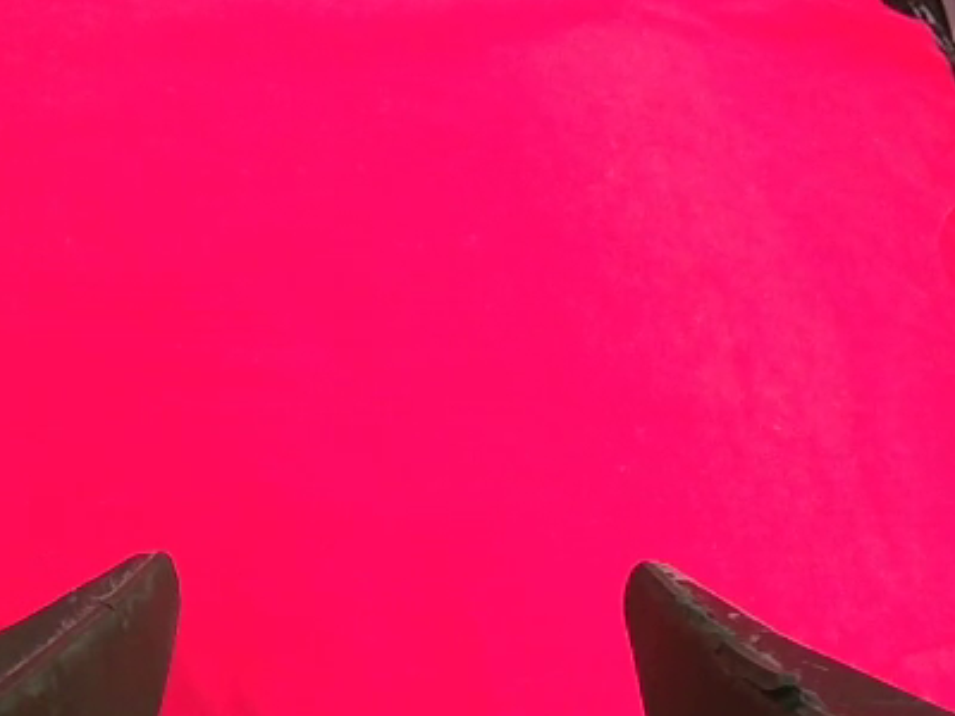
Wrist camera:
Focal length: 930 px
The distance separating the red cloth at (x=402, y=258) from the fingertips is 21 centimetres.
